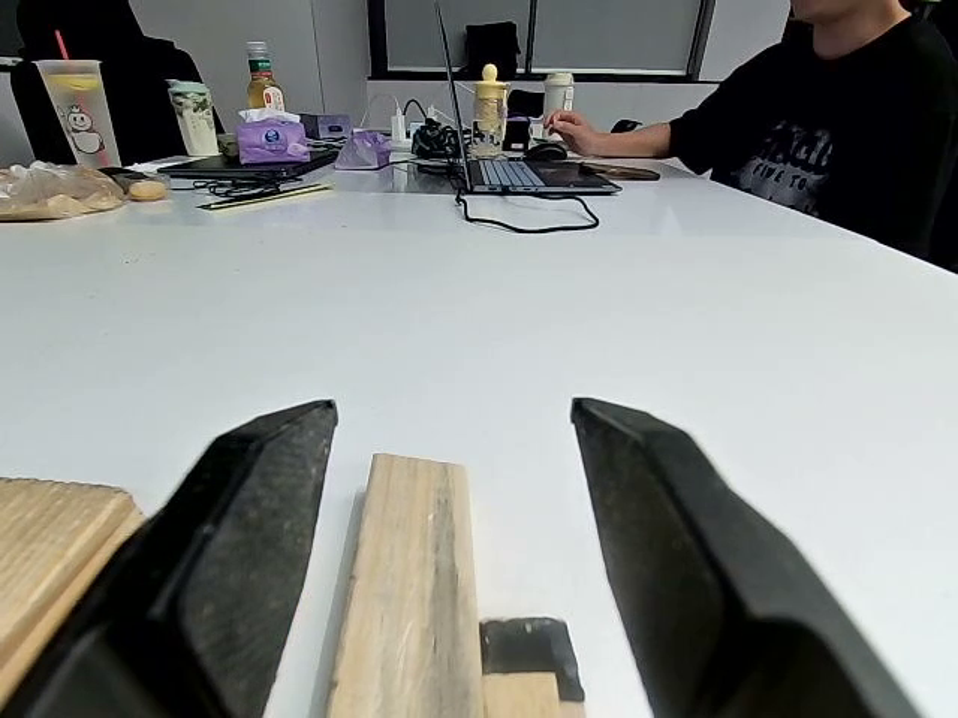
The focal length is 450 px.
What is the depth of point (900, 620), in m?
0.130
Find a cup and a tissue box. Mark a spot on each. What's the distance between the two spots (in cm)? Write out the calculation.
Cup: pixel (75, 81), depth: about 62.1 cm
Tissue box: pixel (267, 141), depth: about 74.3 cm
Gap across the image: about 22.3 cm
Depth gap = 74.3 - 62.1 = 12.2 cm
Straight-line distance = sqrt(gap across the image^2 + depth gap^2) = sqrt(22.3^2 + 12.2^2) = 25.4 cm
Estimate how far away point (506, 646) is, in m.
0.115
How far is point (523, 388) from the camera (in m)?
0.223
